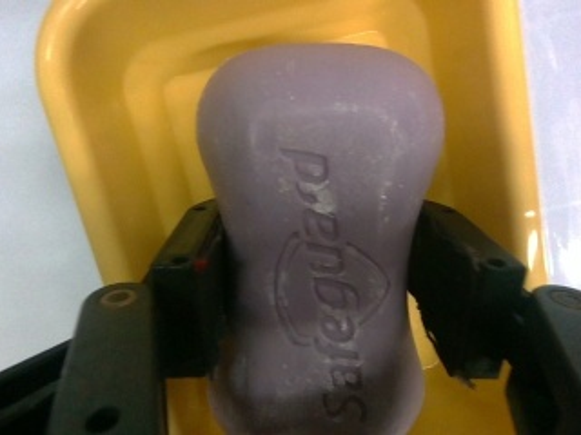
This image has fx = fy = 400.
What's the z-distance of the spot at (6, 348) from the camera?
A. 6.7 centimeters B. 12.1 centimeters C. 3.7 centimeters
B
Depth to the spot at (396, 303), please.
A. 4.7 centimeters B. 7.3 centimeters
B
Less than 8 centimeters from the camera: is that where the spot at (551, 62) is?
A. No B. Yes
A
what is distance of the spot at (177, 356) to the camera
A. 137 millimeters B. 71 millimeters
B
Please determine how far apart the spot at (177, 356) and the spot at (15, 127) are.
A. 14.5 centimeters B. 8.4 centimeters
B
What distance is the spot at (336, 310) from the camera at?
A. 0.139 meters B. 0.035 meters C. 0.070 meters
C
